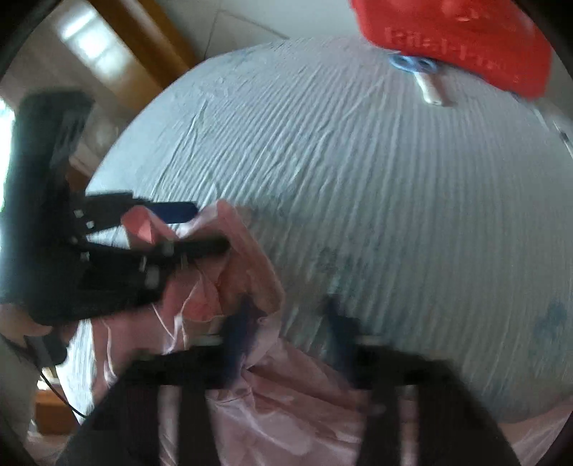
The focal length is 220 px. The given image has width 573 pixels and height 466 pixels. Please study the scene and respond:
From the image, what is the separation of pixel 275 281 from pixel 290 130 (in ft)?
0.471

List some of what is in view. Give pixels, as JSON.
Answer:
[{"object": "pink garment", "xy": [286, 412]}, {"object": "red bag", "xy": [458, 36]}]

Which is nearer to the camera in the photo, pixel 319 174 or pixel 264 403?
pixel 264 403

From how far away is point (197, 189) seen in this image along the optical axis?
0.203 meters

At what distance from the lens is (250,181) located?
18.4 cm

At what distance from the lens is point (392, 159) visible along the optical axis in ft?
0.499

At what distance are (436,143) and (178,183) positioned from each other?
26.2 cm

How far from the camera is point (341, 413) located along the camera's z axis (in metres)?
0.096

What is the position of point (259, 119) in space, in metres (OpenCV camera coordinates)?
(-0.030, -0.134, 0.216)

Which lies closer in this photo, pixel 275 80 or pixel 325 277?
pixel 325 277

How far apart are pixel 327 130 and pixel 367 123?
3.9 cm

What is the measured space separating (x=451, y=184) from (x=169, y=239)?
0.207 meters

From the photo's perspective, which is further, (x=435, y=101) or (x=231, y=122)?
(x=231, y=122)

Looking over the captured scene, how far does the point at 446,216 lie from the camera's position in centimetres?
12.4

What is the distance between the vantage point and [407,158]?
5.87 inches

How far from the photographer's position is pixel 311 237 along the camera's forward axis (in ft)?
0.491

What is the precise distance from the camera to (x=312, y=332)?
0.416 ft

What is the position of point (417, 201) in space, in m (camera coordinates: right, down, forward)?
(0.092, -0.027, 0.135)
